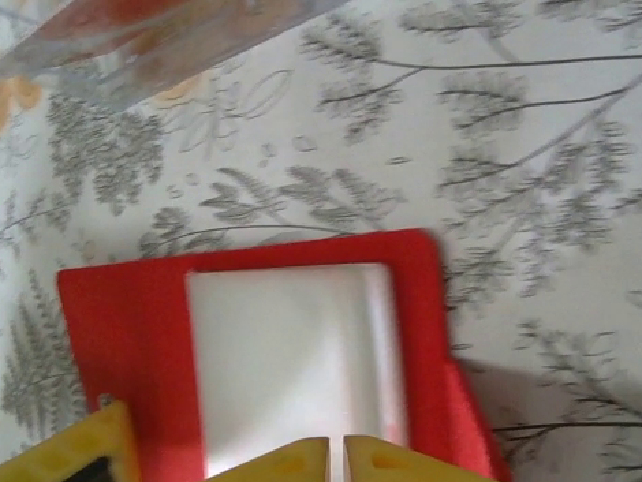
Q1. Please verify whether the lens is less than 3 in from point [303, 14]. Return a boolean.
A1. false

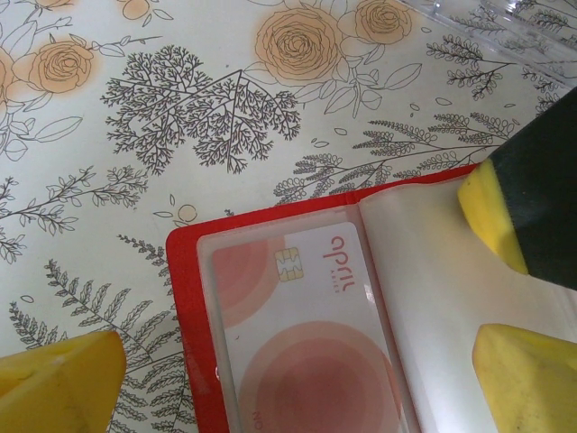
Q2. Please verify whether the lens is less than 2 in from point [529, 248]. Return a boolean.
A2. false

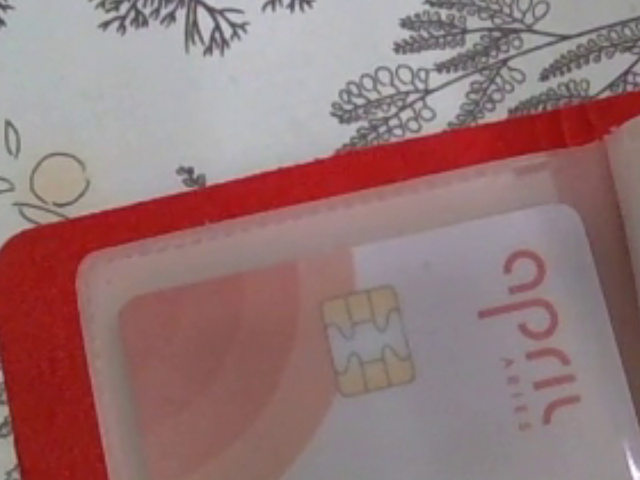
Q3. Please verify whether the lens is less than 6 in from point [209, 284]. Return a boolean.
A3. true

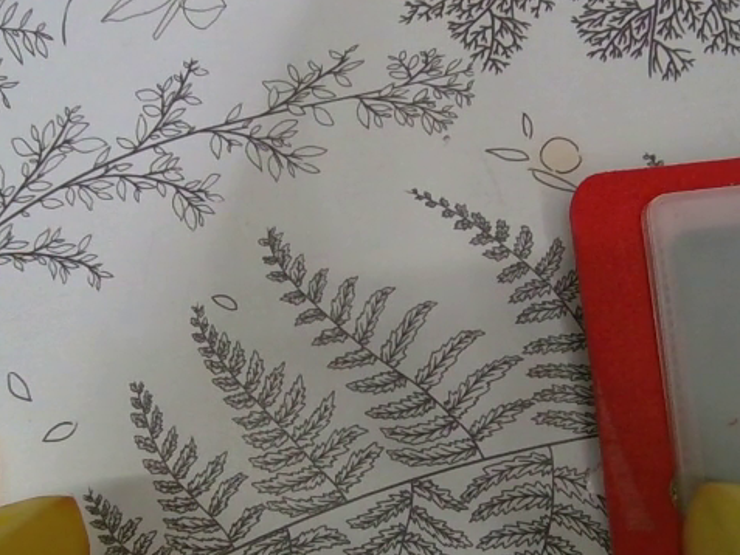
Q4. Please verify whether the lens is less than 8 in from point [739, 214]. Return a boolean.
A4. true

